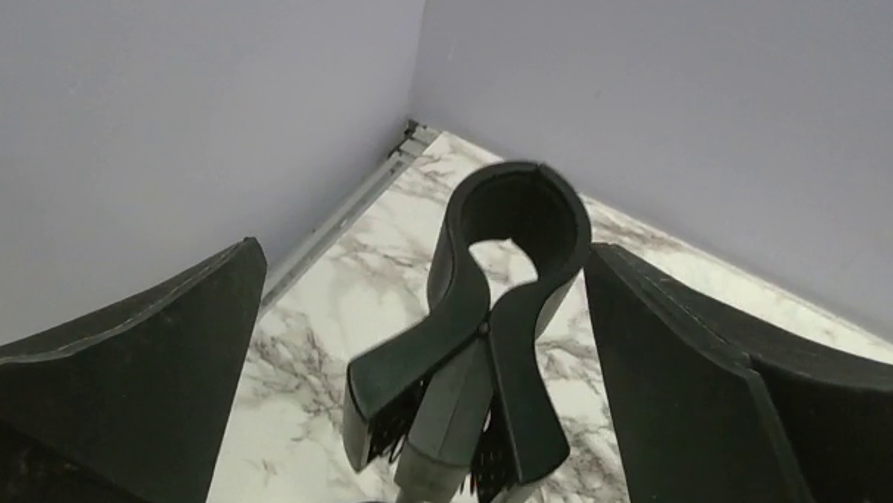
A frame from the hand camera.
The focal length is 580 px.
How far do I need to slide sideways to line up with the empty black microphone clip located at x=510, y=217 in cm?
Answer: right 2.6cm
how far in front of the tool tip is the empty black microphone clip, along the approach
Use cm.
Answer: 3.8cm
